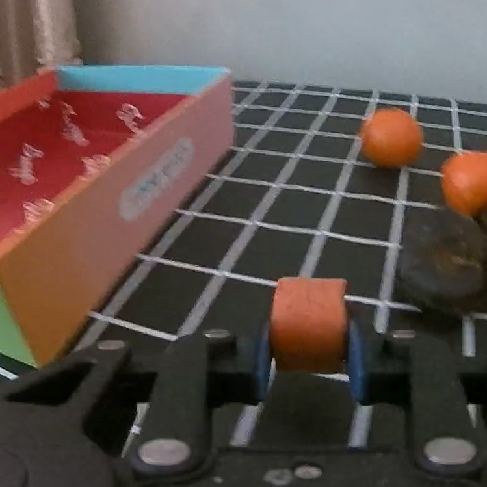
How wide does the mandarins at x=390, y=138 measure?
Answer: 4.2 cm
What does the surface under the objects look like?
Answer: Black with a white grid pattern
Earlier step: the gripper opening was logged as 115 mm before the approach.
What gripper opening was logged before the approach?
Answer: 115 mm
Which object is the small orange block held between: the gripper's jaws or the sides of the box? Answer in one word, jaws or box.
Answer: jaws
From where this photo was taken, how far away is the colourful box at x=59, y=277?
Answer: 16.5 cm
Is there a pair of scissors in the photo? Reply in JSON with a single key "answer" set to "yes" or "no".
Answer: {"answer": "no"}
